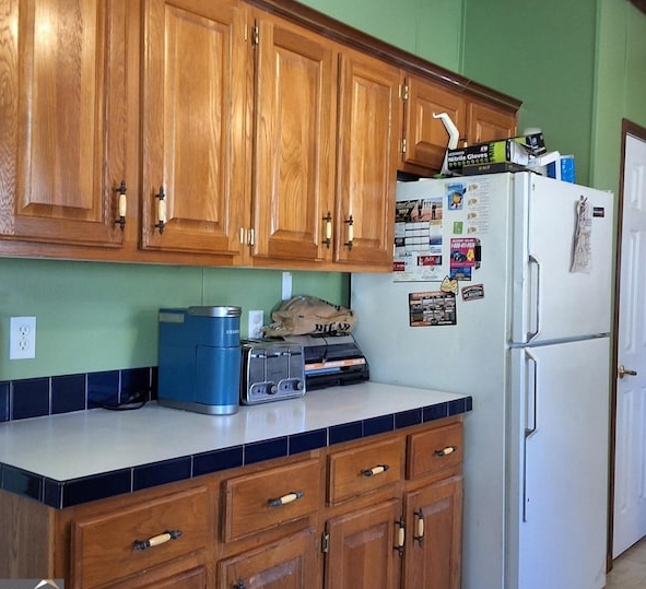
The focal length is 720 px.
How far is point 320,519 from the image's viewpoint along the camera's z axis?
2.00 meters

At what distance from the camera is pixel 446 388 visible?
270 centimetres

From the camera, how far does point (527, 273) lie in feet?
8.31

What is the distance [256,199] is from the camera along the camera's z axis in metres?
2.21

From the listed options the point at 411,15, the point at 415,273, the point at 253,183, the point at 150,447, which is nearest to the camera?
the point at 150,447

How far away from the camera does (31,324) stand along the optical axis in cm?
197

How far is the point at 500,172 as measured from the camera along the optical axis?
2606 millimetres

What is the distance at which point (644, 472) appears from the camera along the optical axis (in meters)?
3.86

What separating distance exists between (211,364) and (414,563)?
96cm

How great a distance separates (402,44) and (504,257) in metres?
1.29

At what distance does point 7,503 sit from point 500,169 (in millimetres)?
1934

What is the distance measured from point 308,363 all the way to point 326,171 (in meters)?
0.70

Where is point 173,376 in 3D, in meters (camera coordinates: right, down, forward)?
(-0.46, 0.25, 2.18)

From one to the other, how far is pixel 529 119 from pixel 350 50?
1.28m

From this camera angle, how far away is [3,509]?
4.90 feet

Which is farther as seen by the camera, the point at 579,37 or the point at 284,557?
the point at 579,37

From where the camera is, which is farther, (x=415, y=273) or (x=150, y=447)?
(x=415, y=273)

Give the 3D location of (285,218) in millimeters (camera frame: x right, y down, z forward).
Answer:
(-120, -247, 2315)

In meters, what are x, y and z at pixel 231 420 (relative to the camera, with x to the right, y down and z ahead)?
(-0.26, 0.35, 2.02)

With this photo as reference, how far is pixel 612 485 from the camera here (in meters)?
3.47

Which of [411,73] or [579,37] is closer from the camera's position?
[411,73]

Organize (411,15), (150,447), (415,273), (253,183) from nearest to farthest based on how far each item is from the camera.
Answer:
(150,447)
(253,183)
(415,273)
(411,15)

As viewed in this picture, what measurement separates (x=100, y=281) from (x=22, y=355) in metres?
0.32
